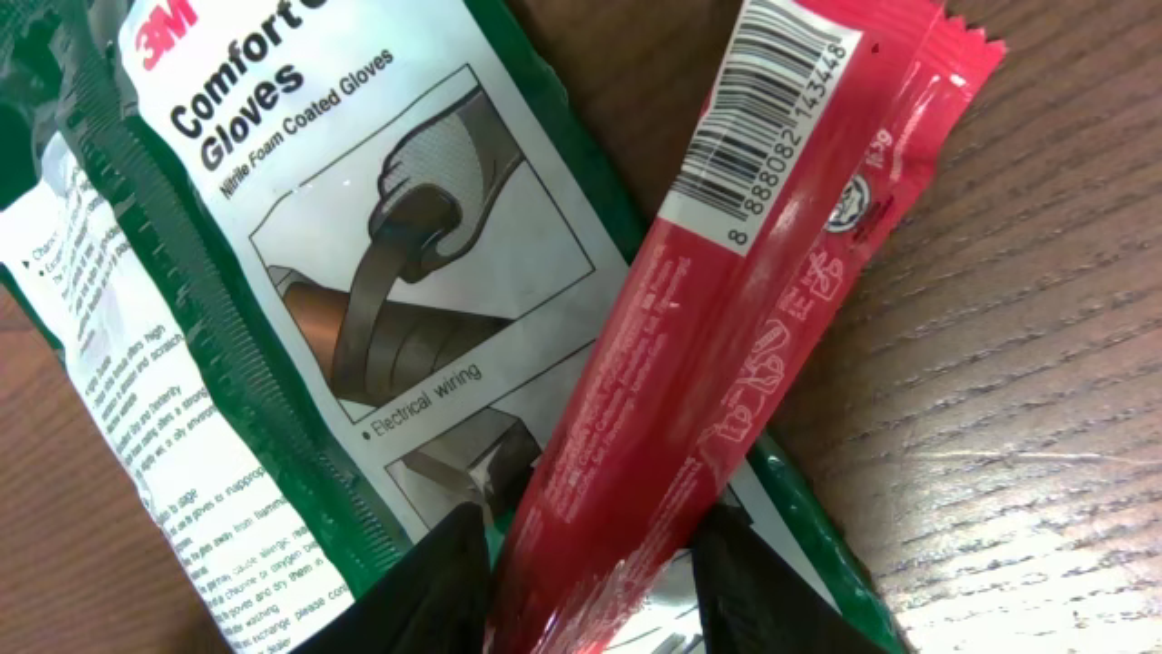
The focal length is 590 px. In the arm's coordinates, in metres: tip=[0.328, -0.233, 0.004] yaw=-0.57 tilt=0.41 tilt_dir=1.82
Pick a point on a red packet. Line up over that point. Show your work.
Red packet: at (687, 375)
Spot straight below the gripper: (578, 536)
Error right in the picture ≈ 0.018 m
Error up in the picture ≈ 0.031 m
Picture right, in the arm's axes = (cos(yaw), sin(yaw)) = (cos(-0.57), sin(-0.57)) = (0.842, -0.540)
Picture up, in the arm's axes = (-sin(yaw), cos(yaw)) = (0.540, 0.842)
Move = error right * picture right + error up * picture up = 0.018 * (0.842, -0.540) + 0.031 * (0.540, 0.842) = (0.032, 0.016) m
New position = tip + move = (0.328, -0.233) + (0.032, 0.016) = (0.360, -0.217) m
Distance to move = sqrt(0.032^2 + 0.016^2) = 0.036 m
Lined up to begin with (within 0.02 m)? 0.036 >= 0.02, so no
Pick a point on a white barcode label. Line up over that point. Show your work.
White barcode label: at (788, 55)
Spot straight below the gripper: (578, 536)
Error right in the picture ≈ 0.027 m
Error up in the picture ≈ 0.069 m
Picture right, in the arm's axes = (cos(yaw), sin(yaw)) = (cos(-0.57), sin(-0.57)) = (0.842, -0.540)
Picture up, in the arm's axes = (-sin(yaw), cos(yaw)) = (0.540, 0.842)
Move = error right * picture right + error up * picture up = 0.027 * (0.842, -0.540) + 0.069 * (0.540, 0.842) = (0.060, 0.044) m
New position = tip + move = (0.328, -0.233) + (0.060, 0.044) = (0.388, -0.189) m
Distance to move = sqrt(0.060^2 + 0.044^2) = 0.074 m
Lined up to begin with (within 0.02 m)? 0.074 >= 0.02, so no
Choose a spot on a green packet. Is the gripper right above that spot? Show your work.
Green packet: at (320, 226)
Spot straight below the gripper: (578, 536)
Error right in the picture ≈ -0.045 m
Error up in the picture ≈ 0.048 m
Picture right, in the arm's axes = (cos(yaw), sin(yaw)) = (cos(-0.57), sin(-0.57)) = (0.842, -0.540)
Picture up, in the arm's axes = (-sin(yaw), cos(yaw)) = (0.540, 0.842)
Move = error right * picture right + error up * picture up = -0.045 * (0.842, -0.540) + 0.048 * (0.540, 0.842) = (-0.012, 0.065) m
New position = tip + move = (0.328, -0.233) + (-0.012, 0.065) = (0.316, -0.168) m
Distance to move = sqrt((-0.012)^2 + 0.065^2) = 0.066 m
Lined up (within 0.02 m)? 0.066 >= 0.02, so no
